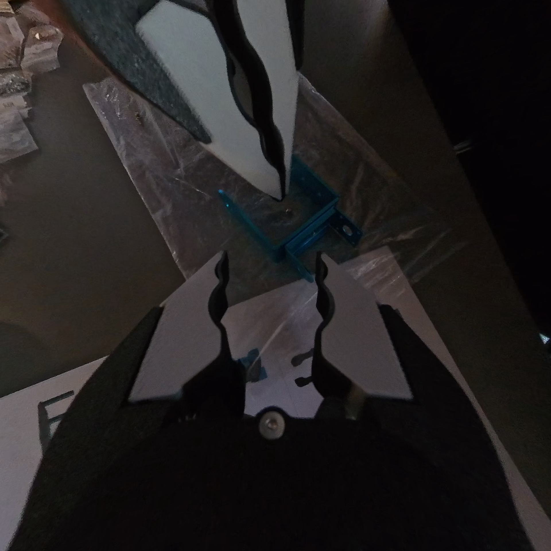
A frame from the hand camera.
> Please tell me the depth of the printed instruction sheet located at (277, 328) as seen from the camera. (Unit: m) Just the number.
0.153
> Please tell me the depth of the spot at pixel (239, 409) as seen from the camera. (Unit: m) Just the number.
0.140
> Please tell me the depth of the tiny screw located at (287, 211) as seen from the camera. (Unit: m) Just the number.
0.176
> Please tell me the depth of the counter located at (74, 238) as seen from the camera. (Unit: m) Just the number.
0.178
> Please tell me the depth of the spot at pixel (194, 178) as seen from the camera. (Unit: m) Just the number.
0.188
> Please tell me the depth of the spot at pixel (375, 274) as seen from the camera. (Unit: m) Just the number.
0.159
